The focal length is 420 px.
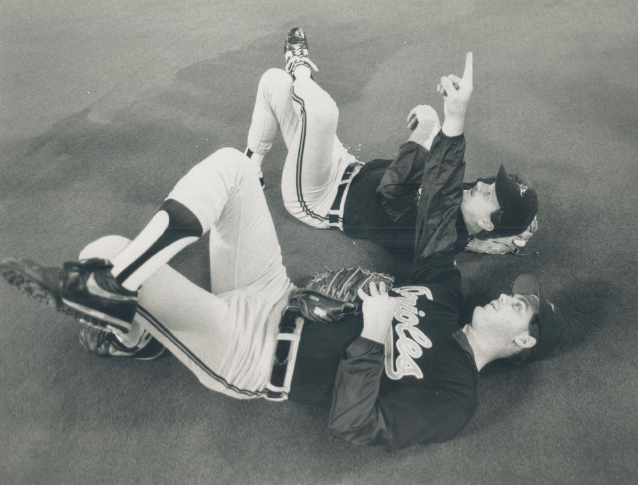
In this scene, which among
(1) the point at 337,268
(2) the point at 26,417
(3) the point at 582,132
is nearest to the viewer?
(2) the point at 26,417

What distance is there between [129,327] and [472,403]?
1.05 m

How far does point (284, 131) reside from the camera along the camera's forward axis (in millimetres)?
1977

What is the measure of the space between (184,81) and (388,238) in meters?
1.89

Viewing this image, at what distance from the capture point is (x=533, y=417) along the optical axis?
1.65 meters

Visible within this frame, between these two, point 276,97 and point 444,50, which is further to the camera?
point 444,50

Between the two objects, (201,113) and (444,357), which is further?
(201,113)

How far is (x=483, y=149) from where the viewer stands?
249 centimetres

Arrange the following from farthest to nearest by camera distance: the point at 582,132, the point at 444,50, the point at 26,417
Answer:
1. the point at 444,50
2. the point at 582,132
3. the point at 26,417

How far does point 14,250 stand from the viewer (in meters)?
1.94

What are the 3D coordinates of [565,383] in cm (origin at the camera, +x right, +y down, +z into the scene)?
(100, 57, 171)

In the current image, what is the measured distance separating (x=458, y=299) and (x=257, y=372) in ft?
2.54

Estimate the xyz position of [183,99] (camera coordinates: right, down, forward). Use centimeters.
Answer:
(-86, -91, 270)

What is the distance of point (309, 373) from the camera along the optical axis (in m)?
1.34

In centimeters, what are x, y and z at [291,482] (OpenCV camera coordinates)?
(-10, 86, 152)

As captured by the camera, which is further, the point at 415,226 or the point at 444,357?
the point at 415,226

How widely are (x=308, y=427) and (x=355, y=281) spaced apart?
1.94 feet

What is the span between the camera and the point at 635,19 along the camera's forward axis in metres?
3.38

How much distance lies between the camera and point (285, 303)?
1516mm

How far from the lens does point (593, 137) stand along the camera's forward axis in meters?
2.53

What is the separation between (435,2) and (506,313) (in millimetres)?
3135

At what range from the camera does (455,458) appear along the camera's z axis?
1573 millimetres

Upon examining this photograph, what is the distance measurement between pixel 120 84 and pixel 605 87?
3.22 meters
